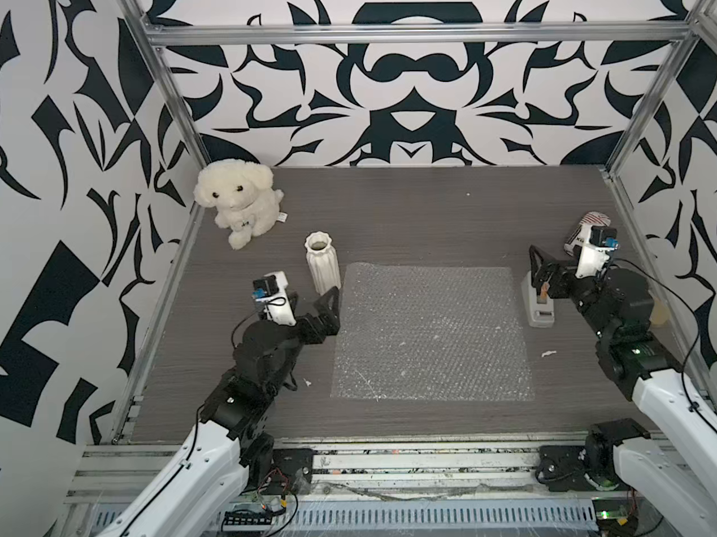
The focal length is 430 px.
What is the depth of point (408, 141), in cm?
120.5
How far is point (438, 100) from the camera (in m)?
1.107
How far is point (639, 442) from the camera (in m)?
0.643
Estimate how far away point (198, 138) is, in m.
1.178
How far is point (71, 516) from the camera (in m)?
0.721
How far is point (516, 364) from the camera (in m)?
0.878
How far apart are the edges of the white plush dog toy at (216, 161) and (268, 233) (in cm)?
22.2
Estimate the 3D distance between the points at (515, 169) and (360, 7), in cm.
63.7
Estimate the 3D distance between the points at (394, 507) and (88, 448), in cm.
57.0
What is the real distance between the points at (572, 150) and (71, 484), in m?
1.346
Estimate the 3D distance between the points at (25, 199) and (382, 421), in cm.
70.5
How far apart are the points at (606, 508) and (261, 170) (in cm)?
92.4
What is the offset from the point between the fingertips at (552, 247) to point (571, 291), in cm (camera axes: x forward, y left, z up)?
-9.5, 0.3, -6.5
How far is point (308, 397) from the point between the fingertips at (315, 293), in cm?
21.5
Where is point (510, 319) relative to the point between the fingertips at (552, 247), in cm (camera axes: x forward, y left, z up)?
12.7, 4.4, -16.8
